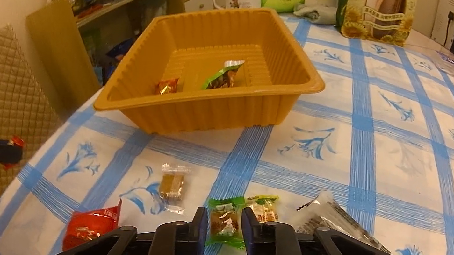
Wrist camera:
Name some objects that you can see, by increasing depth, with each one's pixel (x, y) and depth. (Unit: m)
red snack packet: [82, 227]; 0.158 m
green snack packet: [224, 216]; 0.177 m
clear brown candy packet: [172, 189]; 0.200 m
green snack packet: [225, 77]; 0.283 m
red snack packet: [163, 87]; 0.294 m
orange plastic basket: [157, 84]; 0.326 m

